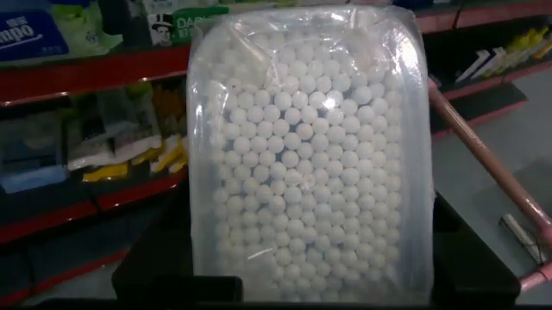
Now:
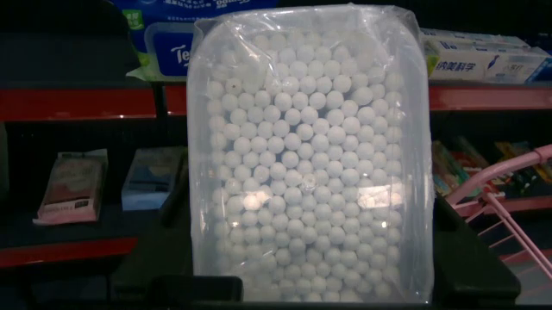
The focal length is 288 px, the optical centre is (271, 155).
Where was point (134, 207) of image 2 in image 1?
[20, 187]
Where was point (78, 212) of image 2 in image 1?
out of view
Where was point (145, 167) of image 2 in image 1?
[19, 141]
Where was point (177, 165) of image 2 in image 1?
[60, 133]
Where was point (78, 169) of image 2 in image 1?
out of view
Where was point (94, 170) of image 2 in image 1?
out of view
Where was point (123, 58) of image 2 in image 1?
out of view
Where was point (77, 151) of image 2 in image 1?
out of view
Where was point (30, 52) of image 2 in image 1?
out of view
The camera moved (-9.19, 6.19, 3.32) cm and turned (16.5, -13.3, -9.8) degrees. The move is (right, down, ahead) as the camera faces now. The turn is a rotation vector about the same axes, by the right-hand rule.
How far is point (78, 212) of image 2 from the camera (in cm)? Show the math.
In image 1: out of view, so can't triangulate
Estimated depth ≈ 66.6 cm
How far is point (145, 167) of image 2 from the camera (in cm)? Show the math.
In image 1: (19, 141)
Lens distortion: small
With the camera's turn undone = (19, 141) rotated by (-16.5, 13.3, 9.8) degrees = (116, 189)
Disparity in x = 116 - 145 = -29 px
Pixels from centre = 116 - 271 = -155 px
Depth = (focal length · move right - pixels from centre · move ahead) / disparity = (288 · (-9.19) - (-155) · 3.32) / (-29) = (-2646.72 - (-514.6)) / (-29) = -2132.12 / (-29) = 73.5 cm
